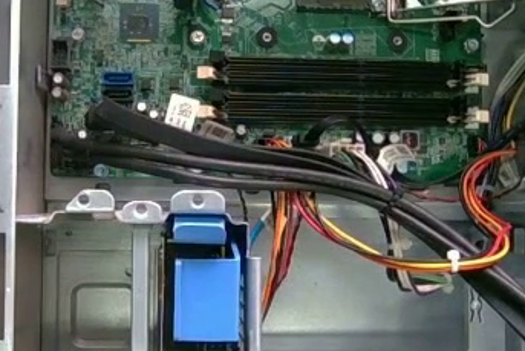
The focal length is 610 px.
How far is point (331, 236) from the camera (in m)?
0.267
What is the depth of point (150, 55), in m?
0.335
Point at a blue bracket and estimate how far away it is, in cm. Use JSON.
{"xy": [204, 282], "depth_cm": 19.2}
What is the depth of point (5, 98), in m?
0.181
